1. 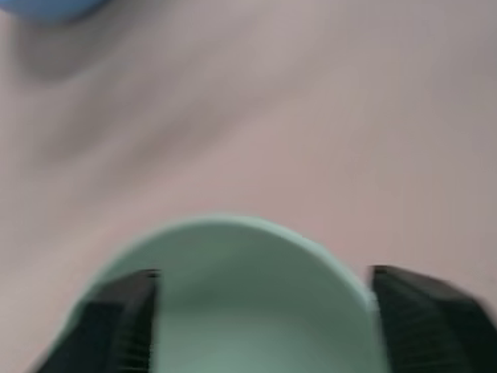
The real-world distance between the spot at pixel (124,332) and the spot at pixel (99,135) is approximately 0.258 metres.
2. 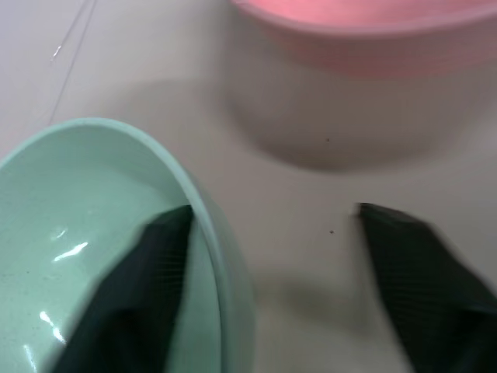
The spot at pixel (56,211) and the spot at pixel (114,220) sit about 0.028 metres from each other.
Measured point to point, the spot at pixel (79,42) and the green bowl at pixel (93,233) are 0.166 metres apart.
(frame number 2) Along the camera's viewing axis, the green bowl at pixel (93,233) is 0.146 metres out.
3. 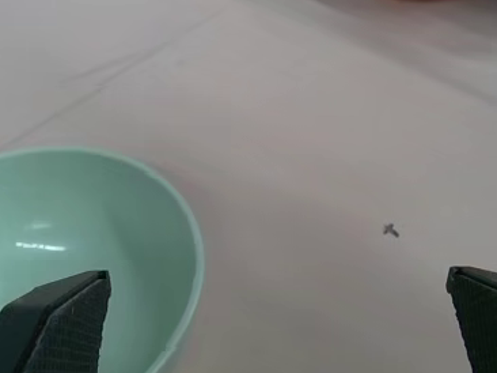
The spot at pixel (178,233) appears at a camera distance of 0.212 metres.
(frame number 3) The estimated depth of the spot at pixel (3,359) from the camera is 0.063 metres.
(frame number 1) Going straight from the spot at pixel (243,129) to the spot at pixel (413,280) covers 0.182 metres.
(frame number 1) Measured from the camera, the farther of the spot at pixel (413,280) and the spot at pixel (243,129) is the spot at pixel (243,129).
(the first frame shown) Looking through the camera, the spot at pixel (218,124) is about 0.272 metres away.
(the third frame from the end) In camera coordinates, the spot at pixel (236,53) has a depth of 0.283 metres.
